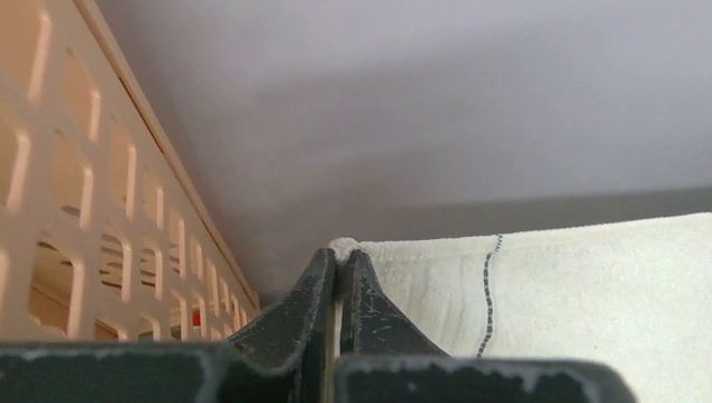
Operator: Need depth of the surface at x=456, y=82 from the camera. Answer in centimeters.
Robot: 17.0
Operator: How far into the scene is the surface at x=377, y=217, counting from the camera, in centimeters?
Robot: 24.3
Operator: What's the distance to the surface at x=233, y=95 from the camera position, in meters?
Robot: 0.156
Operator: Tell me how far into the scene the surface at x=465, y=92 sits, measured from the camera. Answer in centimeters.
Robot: 17.4
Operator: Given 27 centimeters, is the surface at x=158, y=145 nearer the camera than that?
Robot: yep
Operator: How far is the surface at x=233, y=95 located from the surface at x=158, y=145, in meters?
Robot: 0.028
